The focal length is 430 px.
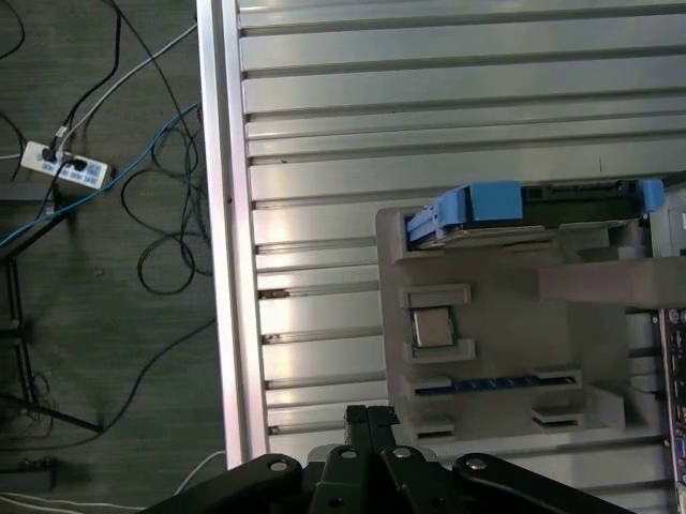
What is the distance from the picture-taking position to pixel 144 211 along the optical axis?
1215 millimetres

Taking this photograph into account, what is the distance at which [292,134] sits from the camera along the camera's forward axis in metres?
0.385

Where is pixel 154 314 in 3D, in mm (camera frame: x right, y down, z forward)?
(-527, 149, 1202)

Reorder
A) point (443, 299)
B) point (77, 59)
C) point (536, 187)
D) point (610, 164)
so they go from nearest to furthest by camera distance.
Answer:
point (536, 187) → point (443, 299) → point (610, 164) → point (77, 59)

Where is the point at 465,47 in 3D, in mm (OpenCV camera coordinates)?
(116, -199, 391)

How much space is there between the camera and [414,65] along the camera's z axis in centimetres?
39.1

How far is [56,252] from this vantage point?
3.941ft

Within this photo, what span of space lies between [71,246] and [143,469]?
66.4 centimetres

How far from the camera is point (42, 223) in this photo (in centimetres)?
114.7

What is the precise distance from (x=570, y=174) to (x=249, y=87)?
305 millimetres

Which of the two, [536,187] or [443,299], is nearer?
[536,187]

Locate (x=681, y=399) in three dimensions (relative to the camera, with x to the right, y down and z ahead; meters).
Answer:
(0.290, 0.118, 0.358)

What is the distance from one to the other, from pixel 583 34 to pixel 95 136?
1263 mm

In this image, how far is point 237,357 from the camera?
37.4 cm

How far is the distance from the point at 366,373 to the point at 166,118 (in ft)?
3.718

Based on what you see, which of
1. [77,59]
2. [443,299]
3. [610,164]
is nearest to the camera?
[443,299]

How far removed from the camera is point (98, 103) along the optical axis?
123.1 cm

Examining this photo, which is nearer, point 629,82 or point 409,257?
point 409,257

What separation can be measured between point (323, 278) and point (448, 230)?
0.162 m

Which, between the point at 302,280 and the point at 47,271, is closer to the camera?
the point at 302,280

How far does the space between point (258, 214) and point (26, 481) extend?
123.2 cm

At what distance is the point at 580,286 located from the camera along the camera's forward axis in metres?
0.316

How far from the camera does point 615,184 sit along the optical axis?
9.05 inches
